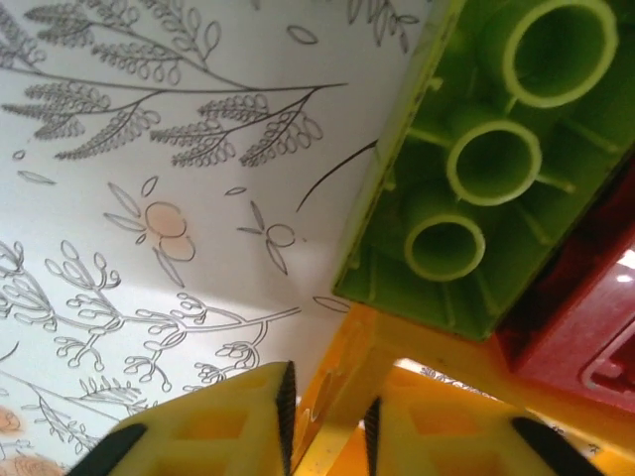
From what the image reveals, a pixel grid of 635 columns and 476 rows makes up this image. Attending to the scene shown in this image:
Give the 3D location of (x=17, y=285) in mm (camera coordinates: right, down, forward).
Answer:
(-91, 14, 115)

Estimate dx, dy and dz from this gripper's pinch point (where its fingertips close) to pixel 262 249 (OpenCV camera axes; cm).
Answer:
(-1.6, -3.2, 0.4)

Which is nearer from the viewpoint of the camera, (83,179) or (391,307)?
(391,307)

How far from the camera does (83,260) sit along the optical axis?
0.350 feet

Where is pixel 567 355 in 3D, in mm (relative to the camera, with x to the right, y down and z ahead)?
(40, 19, 62)

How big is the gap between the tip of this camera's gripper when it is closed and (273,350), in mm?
27

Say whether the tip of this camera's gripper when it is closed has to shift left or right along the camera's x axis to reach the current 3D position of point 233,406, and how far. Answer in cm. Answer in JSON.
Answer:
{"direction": "left", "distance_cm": 1.8}

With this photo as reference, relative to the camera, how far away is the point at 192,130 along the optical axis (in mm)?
84

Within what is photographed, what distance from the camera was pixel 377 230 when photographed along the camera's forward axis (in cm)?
8.0

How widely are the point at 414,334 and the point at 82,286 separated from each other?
9.6cm

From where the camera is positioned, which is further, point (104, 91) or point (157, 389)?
point (157, 389)

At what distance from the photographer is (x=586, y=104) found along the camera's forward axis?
62 mm

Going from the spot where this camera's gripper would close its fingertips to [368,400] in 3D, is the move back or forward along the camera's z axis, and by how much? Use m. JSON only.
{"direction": "back", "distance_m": 0.021}

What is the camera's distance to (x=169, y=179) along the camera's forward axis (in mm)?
91

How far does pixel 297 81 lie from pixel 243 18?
0.048ft

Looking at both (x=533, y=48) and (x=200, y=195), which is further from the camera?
(x=200, y=195)

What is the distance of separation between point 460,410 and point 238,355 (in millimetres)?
71

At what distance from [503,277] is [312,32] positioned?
57 mm

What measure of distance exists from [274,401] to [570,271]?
55 mm

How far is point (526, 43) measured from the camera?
6.3 centimetres

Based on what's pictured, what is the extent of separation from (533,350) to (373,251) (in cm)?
3.3

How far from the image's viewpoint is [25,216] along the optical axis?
0.333 feet

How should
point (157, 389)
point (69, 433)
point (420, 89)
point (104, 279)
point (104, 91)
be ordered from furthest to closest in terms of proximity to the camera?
point (69, 433), point (157, 389), point (104, 279), point (104, 91), point (420, 89)

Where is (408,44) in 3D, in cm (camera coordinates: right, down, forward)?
(1.6, -3.6, 7.0)

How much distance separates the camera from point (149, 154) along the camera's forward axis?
0.088m

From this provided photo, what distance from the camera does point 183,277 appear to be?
4.14 inches

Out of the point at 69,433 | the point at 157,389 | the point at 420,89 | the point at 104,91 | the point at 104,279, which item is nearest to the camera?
the point at 420,89
